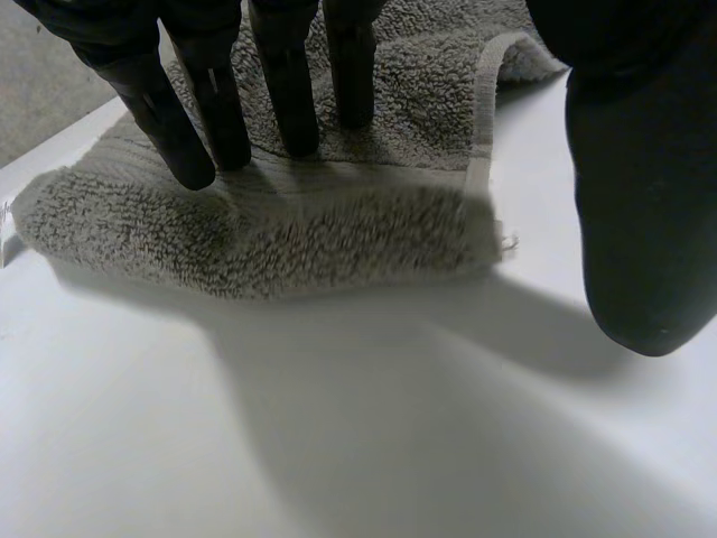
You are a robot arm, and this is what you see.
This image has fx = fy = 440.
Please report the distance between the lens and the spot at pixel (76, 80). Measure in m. 0.557
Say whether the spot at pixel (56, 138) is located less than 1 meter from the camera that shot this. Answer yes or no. Yes
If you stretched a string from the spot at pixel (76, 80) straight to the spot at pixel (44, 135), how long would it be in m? 0.082
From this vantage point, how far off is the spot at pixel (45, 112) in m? 0.552
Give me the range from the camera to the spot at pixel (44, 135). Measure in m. 0.559
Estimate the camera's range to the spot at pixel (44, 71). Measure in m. 0.536
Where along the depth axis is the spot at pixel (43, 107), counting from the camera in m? 0.549
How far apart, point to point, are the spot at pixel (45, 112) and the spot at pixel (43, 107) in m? 0.007
